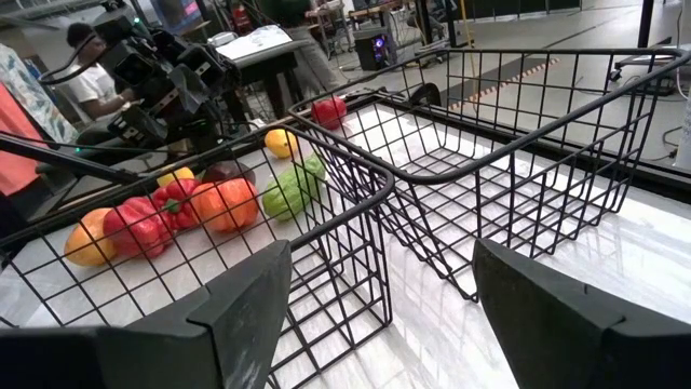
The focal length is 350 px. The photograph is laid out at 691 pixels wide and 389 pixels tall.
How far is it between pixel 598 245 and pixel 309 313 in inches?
9.54

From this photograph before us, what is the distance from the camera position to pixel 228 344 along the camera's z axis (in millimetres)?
65

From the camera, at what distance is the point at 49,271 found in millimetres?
521

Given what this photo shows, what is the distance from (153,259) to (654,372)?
0.509 m

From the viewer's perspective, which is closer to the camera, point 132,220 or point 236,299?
point 236,299

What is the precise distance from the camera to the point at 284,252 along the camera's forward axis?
0.317ft

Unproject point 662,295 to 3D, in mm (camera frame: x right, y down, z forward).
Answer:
(205, 65, 229)

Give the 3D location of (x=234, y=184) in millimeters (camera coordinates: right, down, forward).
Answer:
(-147, -15, 444)

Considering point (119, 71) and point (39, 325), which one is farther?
point (119, 71)

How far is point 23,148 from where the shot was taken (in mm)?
596

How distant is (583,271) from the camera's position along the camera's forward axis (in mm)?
262

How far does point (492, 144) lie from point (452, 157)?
54 millimetres

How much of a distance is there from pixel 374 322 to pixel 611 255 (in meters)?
0.190

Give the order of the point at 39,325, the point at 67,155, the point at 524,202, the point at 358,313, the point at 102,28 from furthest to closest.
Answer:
the point at 67,155
the point at 102,28
the point at 39,325
the point at 524,202
the point at 358,313

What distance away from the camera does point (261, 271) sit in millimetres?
81

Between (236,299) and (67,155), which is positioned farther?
(67,155)

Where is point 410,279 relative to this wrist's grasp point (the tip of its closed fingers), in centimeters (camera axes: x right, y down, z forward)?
(4.1, 5.3, 19.4)

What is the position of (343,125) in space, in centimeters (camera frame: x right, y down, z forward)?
(-1.5, -14.6, 72.9)

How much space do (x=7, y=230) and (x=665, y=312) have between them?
0.964 meters

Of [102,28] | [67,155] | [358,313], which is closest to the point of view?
[358,313]

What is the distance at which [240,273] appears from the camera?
80 millimetres

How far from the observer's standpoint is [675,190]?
31.2 cm

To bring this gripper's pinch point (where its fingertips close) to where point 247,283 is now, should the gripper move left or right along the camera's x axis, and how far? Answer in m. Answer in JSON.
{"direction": "left", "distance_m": 0.033}

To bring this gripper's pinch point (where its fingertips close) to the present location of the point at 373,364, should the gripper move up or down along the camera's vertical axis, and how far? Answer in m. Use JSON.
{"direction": "down", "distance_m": 0.098}

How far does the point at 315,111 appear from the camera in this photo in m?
0.707

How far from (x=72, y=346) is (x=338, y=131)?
69.4cm

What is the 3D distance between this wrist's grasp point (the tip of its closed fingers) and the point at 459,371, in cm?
15.8
